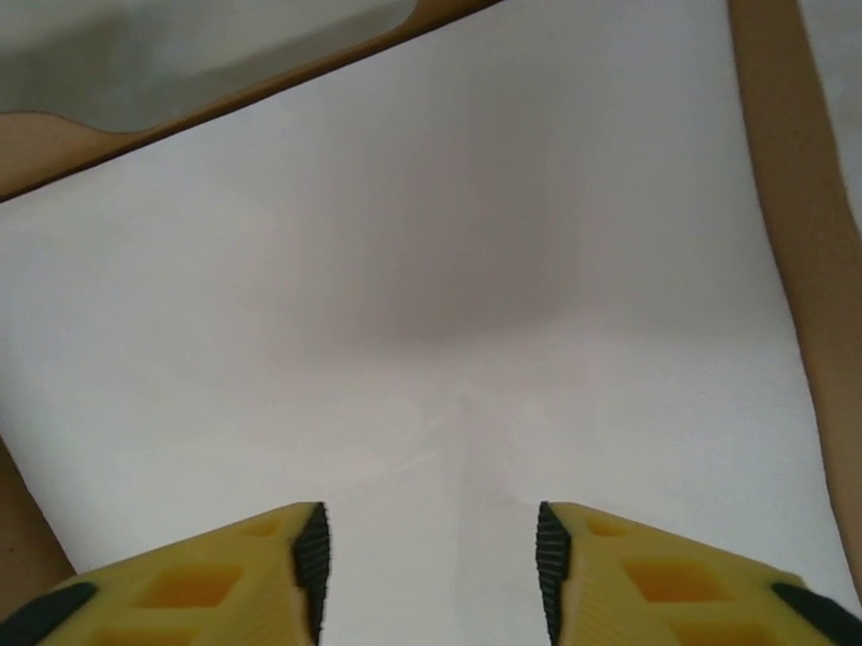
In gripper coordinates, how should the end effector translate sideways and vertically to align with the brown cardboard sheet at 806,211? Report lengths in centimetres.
right: 11.0 centimetres and up: 3.6 centimetres
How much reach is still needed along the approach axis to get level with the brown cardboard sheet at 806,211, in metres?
0.085 metres
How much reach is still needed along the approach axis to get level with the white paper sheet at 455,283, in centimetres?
8.1 centimetres
